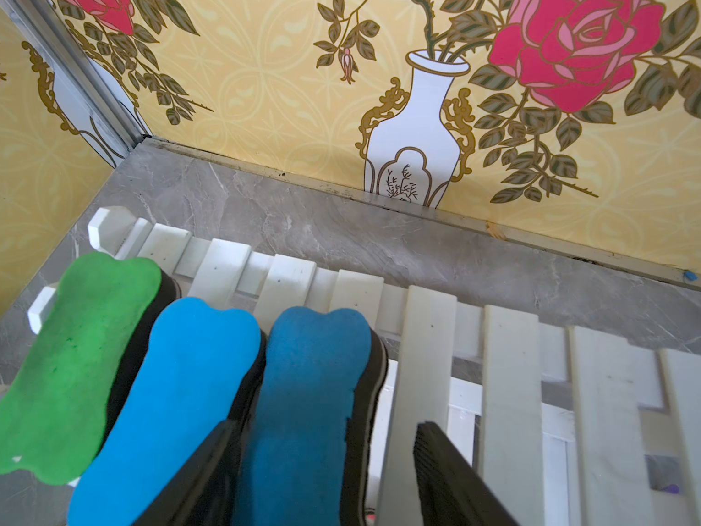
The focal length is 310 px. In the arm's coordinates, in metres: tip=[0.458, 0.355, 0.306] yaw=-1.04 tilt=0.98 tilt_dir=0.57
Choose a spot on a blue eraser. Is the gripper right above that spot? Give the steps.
Blue eraser: pixel (311, 390)
Going straight down, the gripper lands at: (323, 438)
Error right in the picture ≈ -0.003 m
Error up in the picture ≈ 0.012 m
Picture right, in the arm's axes = (cos(yaw), sin(yaw)) = (cos(-1.04), sin(-1.04)) = (0.506, -0.862)
Picture up, in the arm's axes = (-sin(yaw), cos(yaw)) = (0.862, 0.506)
Move = error right × picture right + error up × picture up = -0.003 × (0.506, -0.862) + 0.012 × (0.862, 0.506) = (0.009, 0.009) m
Target = tip + move = (0.458, 0.355) + (0.009, 0.009) = (0.467, 0.364) m
Length of the move = √(0.009² + 0.009²) = 0.013 m
Lined up (within 0.02 m)? 0.013 < 0.02, so yes
